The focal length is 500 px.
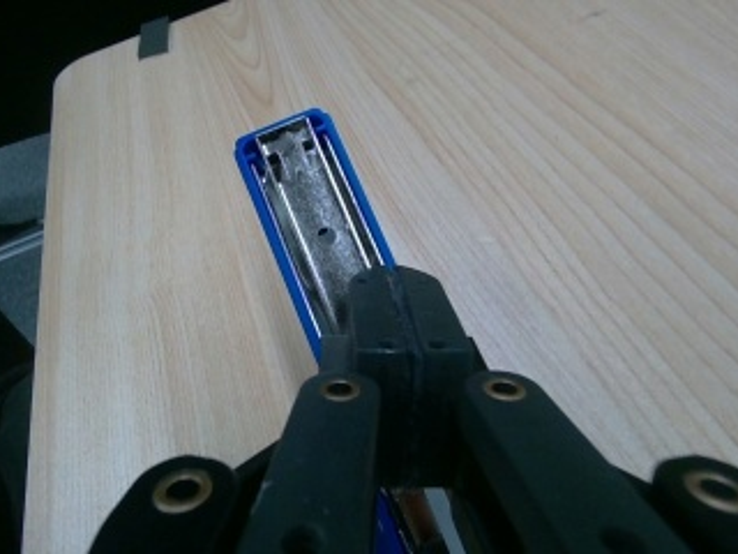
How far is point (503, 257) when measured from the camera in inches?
7.21

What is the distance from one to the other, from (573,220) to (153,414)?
0.17m

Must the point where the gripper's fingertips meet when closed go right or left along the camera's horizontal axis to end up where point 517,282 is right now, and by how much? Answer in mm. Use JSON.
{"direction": "right", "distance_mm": 47}

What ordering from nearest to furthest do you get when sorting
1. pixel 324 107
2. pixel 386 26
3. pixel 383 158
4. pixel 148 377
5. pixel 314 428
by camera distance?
1. pixel 314 428
2. pixel 148 377
3. pixel 383 158
4. pixel 324 107
5. pixel 386 26

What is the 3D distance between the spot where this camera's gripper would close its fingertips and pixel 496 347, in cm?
6.5

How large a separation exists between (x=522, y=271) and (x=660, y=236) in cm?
4.9

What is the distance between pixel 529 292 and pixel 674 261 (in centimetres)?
4.8

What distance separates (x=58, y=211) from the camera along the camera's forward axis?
0.806 ft

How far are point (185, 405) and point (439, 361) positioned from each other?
0.12 m

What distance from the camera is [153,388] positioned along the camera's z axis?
6.91 inches

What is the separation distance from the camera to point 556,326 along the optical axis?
0.539 ft

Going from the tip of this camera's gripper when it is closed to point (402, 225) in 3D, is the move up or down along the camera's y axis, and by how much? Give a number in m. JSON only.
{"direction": "up", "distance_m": 0.027}

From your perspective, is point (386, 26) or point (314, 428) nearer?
point (314, 428)

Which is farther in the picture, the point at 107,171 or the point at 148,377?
the point at 107,171

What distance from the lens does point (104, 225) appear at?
0.23m

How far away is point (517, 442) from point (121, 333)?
0.17m

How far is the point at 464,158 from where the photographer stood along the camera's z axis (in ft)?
0.71

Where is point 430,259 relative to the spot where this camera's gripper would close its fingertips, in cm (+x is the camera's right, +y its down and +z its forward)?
(1.9, -1.3, 7.6)

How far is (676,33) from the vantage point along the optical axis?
0.786 feet

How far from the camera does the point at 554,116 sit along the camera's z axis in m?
0.22

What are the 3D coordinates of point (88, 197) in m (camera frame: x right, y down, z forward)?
(-0.142, -0.040, 0.247)

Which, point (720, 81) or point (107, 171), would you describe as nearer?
point (720, 81)

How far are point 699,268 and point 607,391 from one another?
5.6cm

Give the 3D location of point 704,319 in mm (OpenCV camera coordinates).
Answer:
(103, 13, 157)

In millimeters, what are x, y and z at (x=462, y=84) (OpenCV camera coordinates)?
(45, -94, 246)

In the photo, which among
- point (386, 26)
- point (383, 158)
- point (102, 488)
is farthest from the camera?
point (386, 26)

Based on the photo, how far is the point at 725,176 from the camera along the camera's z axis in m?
0.19
